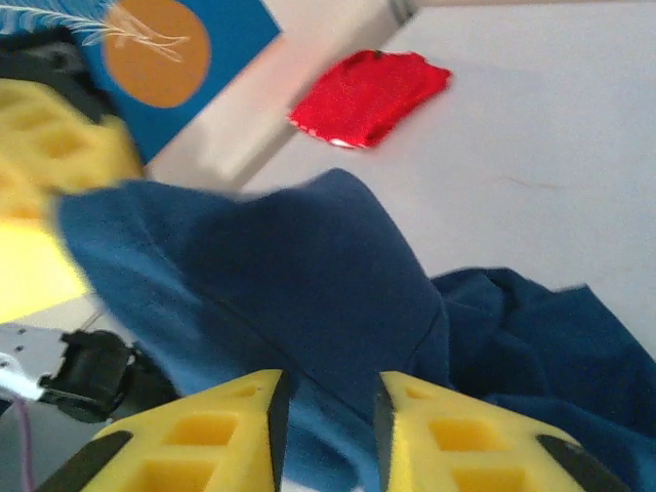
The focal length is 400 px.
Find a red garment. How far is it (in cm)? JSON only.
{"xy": [363, 96], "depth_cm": 62.5}
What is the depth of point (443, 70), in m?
0.583
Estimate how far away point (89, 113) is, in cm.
10.4
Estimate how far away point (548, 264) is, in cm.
36.1
